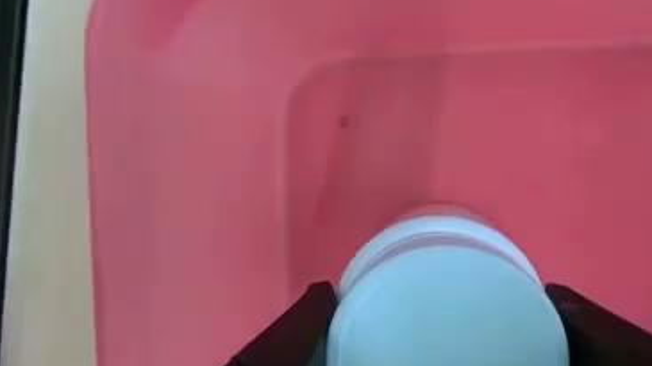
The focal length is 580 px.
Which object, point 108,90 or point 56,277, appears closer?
point 108,90

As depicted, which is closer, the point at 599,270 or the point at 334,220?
the point at 599,270

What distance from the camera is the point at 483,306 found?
0.078 m

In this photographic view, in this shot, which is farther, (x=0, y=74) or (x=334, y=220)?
(x=0, y=74)

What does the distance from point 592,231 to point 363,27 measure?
77mm

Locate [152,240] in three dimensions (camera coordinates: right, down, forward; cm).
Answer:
(-3.3, 1.1, 11.5)

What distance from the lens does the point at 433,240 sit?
84mm

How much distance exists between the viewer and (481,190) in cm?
14.7

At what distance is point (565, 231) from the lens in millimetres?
141

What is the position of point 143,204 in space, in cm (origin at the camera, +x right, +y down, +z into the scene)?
(-3.4, 0.4, 11.3)

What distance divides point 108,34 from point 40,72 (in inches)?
3.93

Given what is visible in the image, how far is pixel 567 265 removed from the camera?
0.462 feet

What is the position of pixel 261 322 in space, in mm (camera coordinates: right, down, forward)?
(-17, 39, 163)

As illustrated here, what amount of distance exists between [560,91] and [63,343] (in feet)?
0.544

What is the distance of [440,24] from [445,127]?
0.026 metres

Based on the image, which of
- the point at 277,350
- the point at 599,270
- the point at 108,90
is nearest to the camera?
the point at 277,350

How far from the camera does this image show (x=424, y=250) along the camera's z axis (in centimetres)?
8.0

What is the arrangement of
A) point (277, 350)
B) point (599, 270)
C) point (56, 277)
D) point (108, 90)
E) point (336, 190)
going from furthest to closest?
point (56, 277), point (336, 190), point (599, 270), point (108, 90), point (277, 350)

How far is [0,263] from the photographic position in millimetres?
196

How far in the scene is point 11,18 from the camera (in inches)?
7.56

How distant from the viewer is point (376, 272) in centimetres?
8.2

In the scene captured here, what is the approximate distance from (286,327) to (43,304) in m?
0.135
